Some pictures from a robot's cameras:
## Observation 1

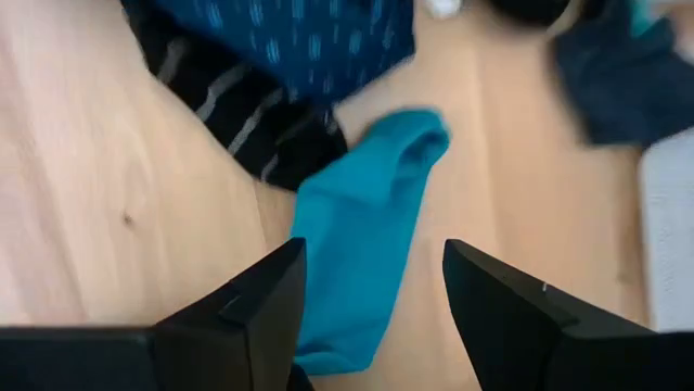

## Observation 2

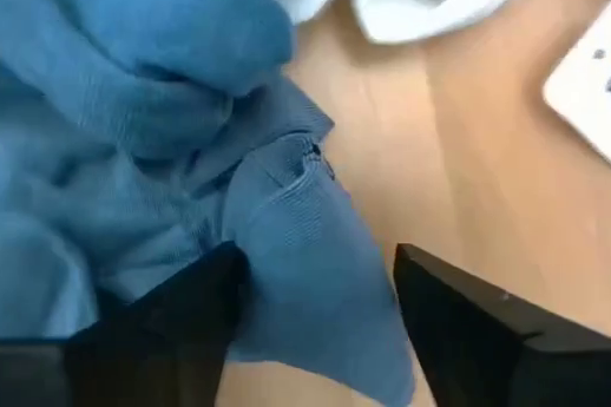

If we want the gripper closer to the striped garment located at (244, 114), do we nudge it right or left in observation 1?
Left.

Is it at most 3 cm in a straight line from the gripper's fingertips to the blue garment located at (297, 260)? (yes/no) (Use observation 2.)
Yes.

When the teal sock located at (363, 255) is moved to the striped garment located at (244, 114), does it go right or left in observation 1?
Left.

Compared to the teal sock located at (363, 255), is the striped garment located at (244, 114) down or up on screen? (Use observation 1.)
Up.

